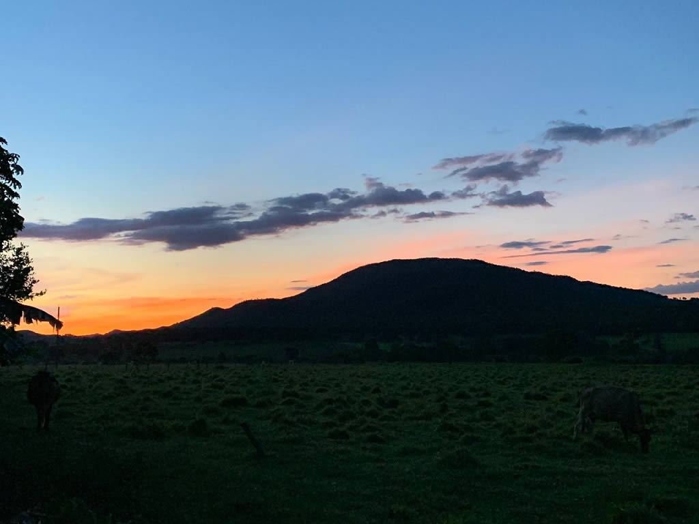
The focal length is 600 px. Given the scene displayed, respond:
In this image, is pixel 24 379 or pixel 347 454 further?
pixel 24 379

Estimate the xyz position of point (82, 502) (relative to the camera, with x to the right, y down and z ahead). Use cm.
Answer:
(-436, 394, 988)

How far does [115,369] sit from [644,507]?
56.4m

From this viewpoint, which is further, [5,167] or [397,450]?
[5,167]

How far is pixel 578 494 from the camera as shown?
12273 millimetres

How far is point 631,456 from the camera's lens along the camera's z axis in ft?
52.6

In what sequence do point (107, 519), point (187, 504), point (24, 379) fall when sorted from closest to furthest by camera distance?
1. point (107, 519)
2. point (187, 504)
3. point (24, 379)

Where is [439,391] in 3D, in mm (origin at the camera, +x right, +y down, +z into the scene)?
(4810, 6969, 32344)

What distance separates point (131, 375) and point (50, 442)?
100 feet

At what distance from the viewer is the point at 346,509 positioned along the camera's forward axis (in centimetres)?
1140

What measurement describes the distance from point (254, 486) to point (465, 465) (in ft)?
16.8

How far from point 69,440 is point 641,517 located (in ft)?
45.7

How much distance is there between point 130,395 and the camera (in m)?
29.3

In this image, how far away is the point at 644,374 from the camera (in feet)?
157

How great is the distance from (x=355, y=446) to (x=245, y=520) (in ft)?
22.7

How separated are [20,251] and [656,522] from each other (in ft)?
86.7

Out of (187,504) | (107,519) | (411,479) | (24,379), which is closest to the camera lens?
(107,519)

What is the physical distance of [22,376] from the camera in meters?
42.4

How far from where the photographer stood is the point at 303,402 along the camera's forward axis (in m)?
26.7

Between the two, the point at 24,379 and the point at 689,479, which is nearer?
the point at 689,479

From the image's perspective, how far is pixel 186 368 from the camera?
6241 centimetres

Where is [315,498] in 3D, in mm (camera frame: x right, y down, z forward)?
(-674, 4721, 12047)

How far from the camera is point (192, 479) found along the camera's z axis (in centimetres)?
1283
